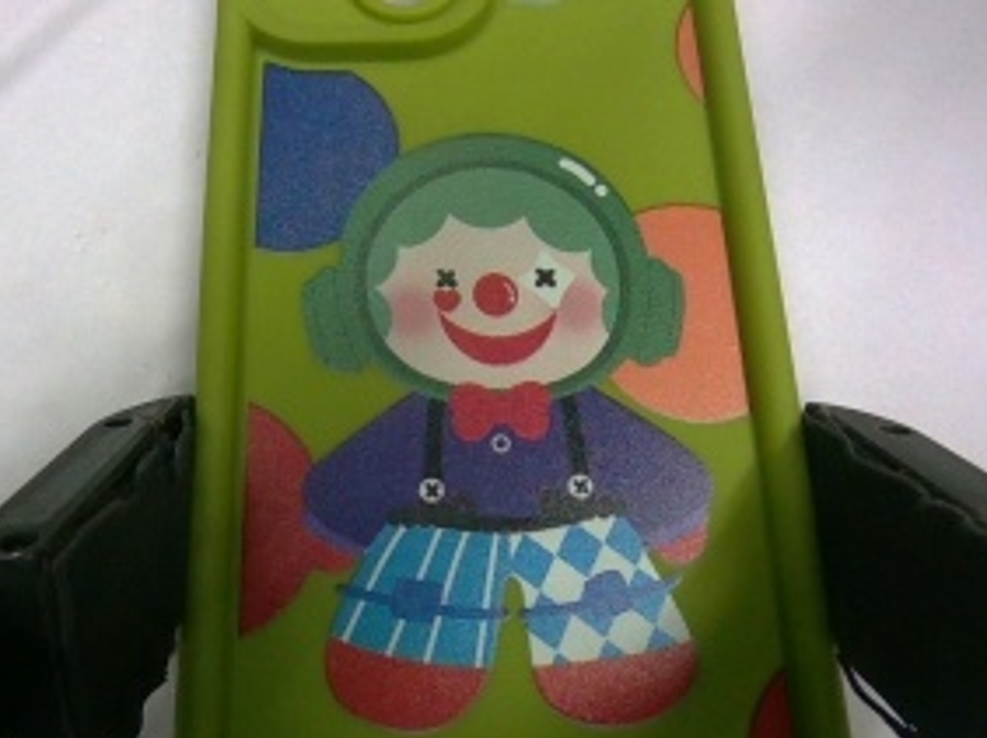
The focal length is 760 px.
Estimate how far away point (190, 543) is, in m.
0.084
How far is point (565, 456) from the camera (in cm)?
8.6
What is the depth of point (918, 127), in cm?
11.9
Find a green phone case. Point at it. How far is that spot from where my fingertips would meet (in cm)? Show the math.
Where the fingertips would meet: at (488, 471), depth ≈ 11.4 cm
Green phone case: at (509, 641), depth ≈ 8.1 cm
Forward = object depth - fingertip depth = 8.1 - 11.4 = -3.3 cm
Right of the fingertips ≈ -0.1 cm
Down from the fingertips ≈ 1.6 cm
Straight-line distance = √(forward² + right² + down²) = √((-3.3)² + (-0.1)² + 1.6²) = 3.7 cm
